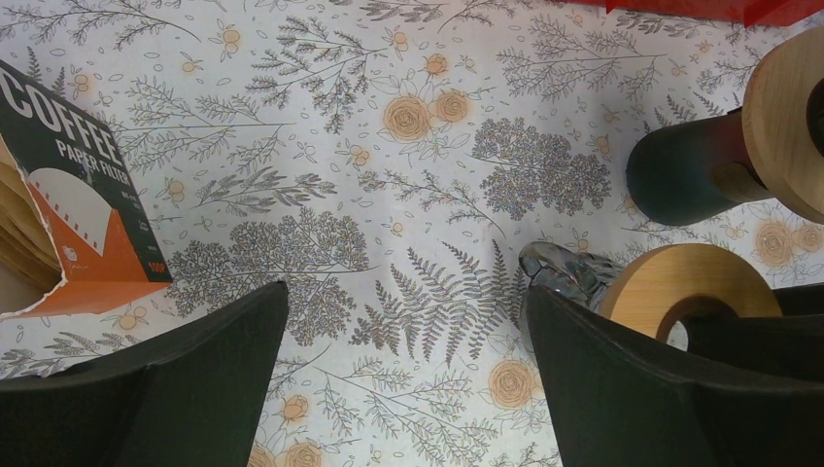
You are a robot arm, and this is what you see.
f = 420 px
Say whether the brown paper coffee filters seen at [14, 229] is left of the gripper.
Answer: Yes
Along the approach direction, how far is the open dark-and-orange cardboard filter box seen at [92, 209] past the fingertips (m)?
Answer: 0.087
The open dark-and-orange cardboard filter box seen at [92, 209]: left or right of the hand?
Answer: left
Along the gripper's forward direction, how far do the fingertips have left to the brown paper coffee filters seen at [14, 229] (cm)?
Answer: 6.5
